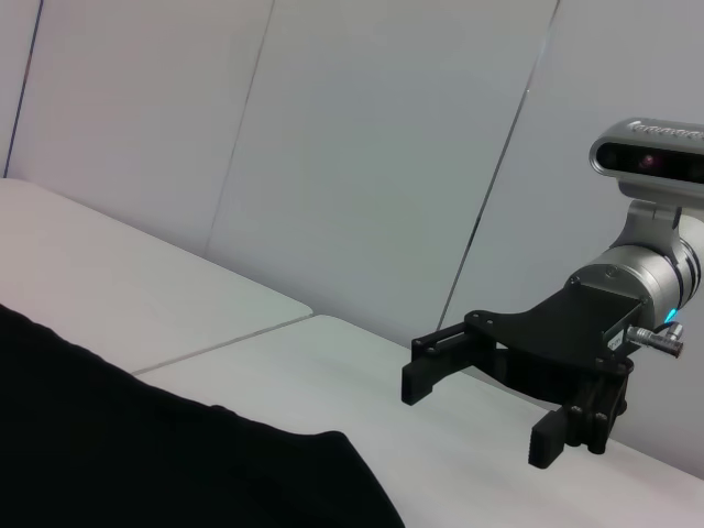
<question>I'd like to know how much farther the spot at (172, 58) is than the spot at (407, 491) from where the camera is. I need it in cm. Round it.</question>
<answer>About 47 centimetres.</answer>
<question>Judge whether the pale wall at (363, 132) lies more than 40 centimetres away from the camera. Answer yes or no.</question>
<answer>yes</answer>
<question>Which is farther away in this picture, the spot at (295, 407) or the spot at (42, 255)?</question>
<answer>The spot at (42, 255), I'd say.</answer>
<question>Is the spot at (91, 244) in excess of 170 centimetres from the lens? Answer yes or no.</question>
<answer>no</answer>
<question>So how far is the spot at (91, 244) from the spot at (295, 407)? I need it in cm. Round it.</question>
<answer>About 43 centimetres, straight-line.</answer>
